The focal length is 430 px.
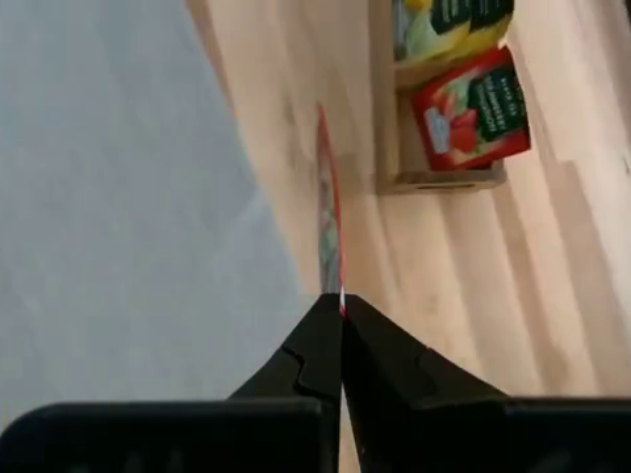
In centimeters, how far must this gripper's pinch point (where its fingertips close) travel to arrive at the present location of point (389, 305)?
23.1

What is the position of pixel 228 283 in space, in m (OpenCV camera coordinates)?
(-0.068, 0.036, 0.327)

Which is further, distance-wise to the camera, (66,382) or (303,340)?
(66,382)

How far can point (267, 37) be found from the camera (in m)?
0.337

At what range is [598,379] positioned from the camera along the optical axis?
335 mm

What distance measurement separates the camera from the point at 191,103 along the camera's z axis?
33.2 centimetres

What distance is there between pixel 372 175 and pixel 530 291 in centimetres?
15.2

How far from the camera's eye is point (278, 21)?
1.109 ft

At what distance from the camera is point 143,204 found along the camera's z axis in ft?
1.072

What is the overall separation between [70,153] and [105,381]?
0.181 meters

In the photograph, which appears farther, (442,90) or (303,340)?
(442,90)

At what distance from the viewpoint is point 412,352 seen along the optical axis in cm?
7.2

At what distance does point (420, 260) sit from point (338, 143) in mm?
111

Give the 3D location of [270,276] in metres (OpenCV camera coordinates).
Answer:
(-0.035, 0.031, 0.329)

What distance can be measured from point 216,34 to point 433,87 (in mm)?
175

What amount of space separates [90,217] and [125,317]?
0.272ft

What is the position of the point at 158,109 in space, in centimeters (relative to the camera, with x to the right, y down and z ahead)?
(-12.4, -10.0, 33.0)

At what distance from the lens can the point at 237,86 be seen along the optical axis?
335mm

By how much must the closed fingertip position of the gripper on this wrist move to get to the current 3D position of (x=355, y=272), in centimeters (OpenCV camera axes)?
(2.4, 0.9, 22.3)

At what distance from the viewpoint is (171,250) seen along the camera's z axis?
1.070 ft

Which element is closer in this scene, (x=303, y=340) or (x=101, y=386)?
(x=303, y=340)

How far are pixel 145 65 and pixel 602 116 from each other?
0.366 meters

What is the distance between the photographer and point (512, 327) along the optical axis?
0.334m

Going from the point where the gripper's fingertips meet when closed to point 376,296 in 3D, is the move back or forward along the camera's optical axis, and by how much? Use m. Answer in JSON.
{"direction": "forward", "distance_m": 0.222}

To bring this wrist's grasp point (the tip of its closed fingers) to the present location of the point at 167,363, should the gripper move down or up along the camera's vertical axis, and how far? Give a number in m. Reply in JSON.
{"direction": "down", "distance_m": 0.079}
